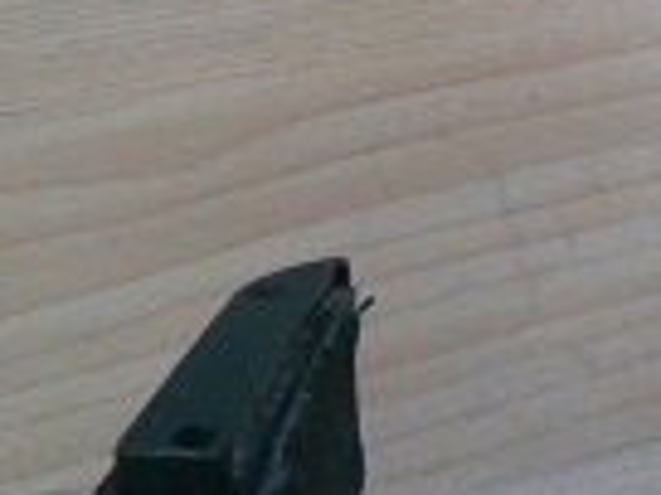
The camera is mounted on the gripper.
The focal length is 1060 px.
What depth does the camera see the point at (541, 84) at in centimetres?

around 19.2 cm

Please report the distance between the lens and the point at (658, 230). In centimetres, please.

around 17.0 cm

If I'm looking through this camera, how far away is the point at (206, 274) in centimetres?

around 17.6 cm

Estimate, in the real 3D scene, the distance from the point at (386, 50) to the point at (658, 230). In centimetres, please.

around 6.3 cm

I'd like the distance from the camera to the point at (386, 50). In centimetres, please.

around 20.1 cm

How far apart are the point at (250, 240) and the point at (206, 274) in real space, point to point in centimetres?

around 0.9 cm

Need the farther of the point at (269, 181) and the point at (624, 463) from the camera.

the point at (269, 181)

